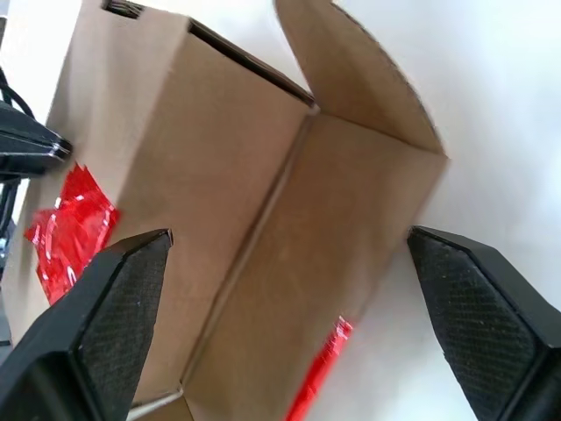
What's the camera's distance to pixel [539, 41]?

Estimated at 3.5 in.

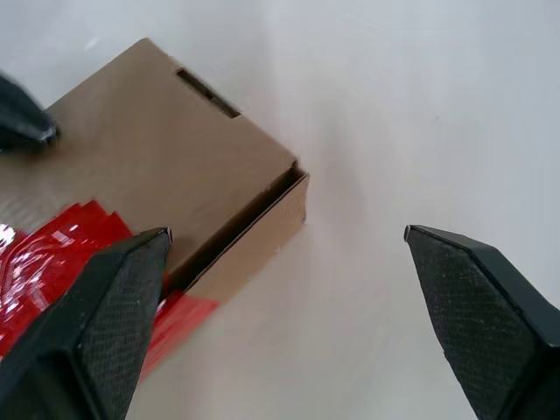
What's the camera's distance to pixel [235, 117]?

Estimated at 4.8 in.

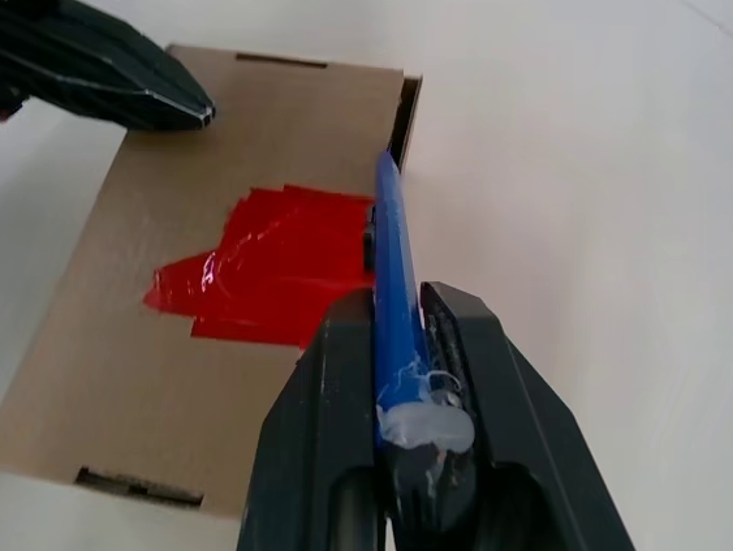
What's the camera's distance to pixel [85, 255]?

Estimated at 5.8 in.

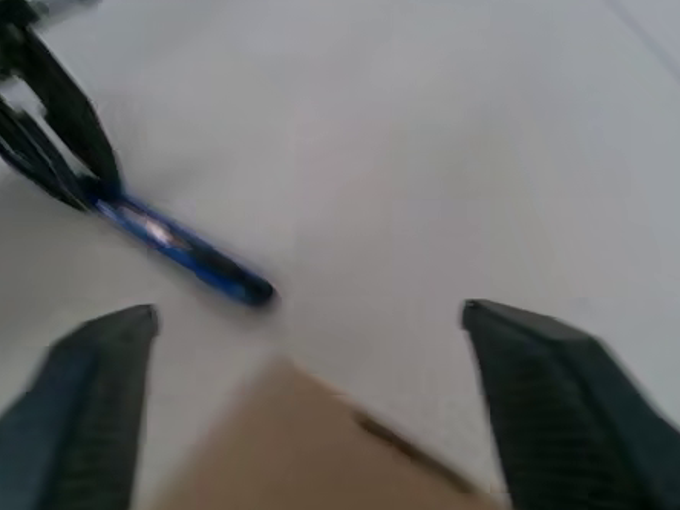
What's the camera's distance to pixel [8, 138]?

Estimated at 9.2 in.

